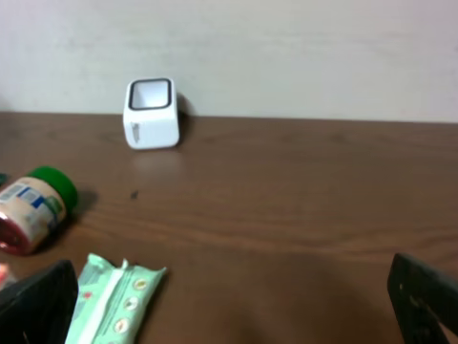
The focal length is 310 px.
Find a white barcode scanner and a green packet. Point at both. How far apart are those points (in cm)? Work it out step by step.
White barcode scanner: pixel (150, 104), depth ≈ 52.4 cm
Green packet: pixel (116, 288), depth ≈ 26.7 cm
Offset across the image ≈ 21.6 cm
Depth offset = 52.4 - 26.7 = 25.7 cm
Straight-line distance = sqrt(offset across the image^2 + depth offset^2) = sqrt(21.6^2 + 25.7^2) = 33.6 cm
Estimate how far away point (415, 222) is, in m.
0.357
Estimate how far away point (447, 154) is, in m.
0.476
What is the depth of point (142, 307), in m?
0.260
